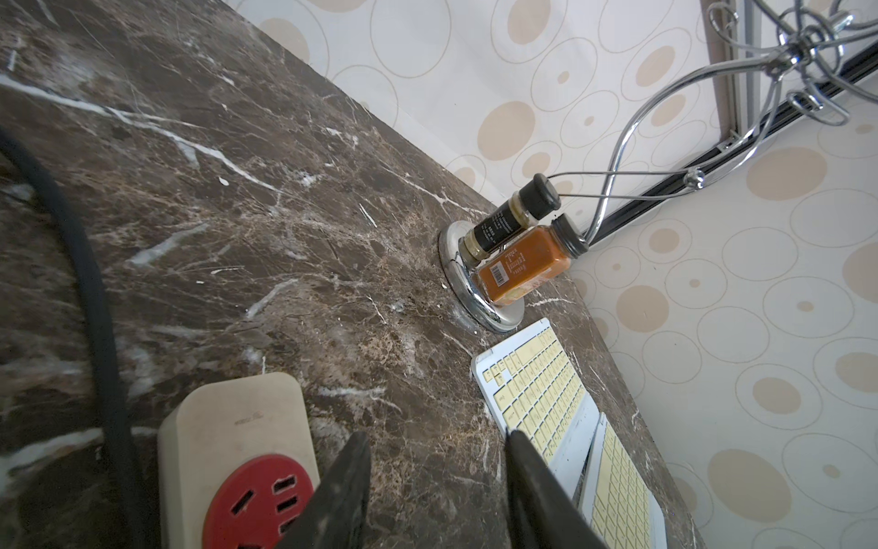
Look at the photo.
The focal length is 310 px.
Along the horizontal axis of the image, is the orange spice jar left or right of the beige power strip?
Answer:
Right
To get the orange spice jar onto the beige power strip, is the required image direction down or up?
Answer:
Down
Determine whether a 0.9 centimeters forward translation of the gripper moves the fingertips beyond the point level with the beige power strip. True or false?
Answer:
False
